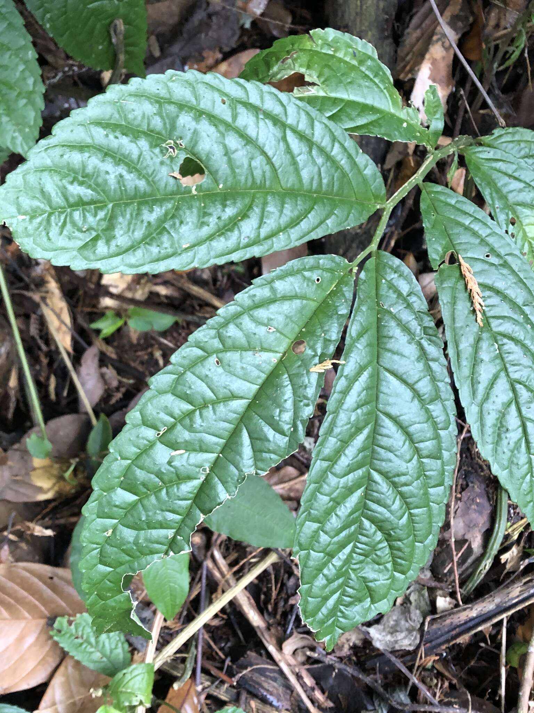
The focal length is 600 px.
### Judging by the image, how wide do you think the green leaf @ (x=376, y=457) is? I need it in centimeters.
approx. 6 cm

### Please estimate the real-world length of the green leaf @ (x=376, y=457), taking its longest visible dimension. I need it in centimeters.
approx. 15 cm

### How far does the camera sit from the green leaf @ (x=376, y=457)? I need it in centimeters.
approx. 24 cm

